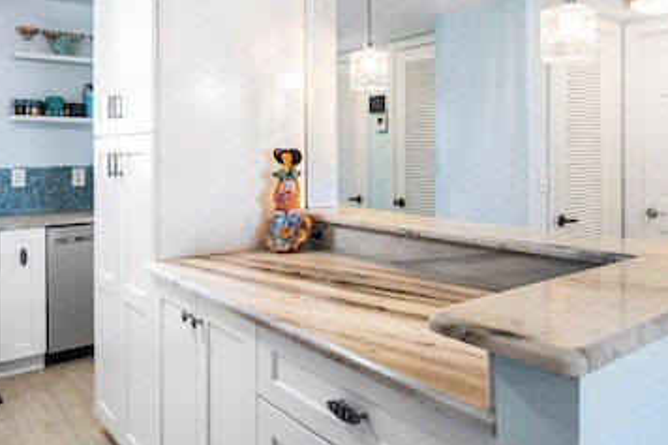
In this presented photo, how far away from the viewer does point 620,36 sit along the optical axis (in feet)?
11.4

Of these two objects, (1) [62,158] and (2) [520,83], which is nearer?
(2) [520,83]

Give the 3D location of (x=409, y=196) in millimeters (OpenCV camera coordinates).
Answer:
(587, -210, 4287)

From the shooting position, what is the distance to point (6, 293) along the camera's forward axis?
3550mm

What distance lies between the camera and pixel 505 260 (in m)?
1.68

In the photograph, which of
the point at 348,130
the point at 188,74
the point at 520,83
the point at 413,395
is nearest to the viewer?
the point at 413,395

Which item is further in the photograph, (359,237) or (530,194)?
(530,194)

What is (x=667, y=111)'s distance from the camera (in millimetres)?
3302

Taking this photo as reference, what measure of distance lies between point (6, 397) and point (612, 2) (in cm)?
399

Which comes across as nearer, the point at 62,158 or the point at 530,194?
the point at 530,194

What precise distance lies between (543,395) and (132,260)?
6.27 ft

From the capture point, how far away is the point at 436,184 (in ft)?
12.8

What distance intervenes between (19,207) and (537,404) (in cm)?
410

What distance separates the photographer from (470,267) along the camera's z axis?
5.88 feet

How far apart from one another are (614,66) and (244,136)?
8.40ft

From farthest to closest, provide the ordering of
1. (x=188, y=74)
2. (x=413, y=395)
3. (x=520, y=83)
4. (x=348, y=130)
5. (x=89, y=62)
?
(x=348, y=130) → (x=89, y=62) → (x=520, y=83) → (x=188, y=74) → (x=413, y=395)

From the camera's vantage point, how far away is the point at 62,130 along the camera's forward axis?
4.22m

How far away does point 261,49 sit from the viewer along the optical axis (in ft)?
7.66

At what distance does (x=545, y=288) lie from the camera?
1071mm

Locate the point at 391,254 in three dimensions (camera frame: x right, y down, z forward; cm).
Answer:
(22, 11, 210)

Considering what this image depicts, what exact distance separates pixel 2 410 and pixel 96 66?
5.98ft

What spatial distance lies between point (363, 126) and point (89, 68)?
6.91ft

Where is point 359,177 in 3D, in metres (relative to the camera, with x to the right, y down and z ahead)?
(0.23, -0.40, 4.83)
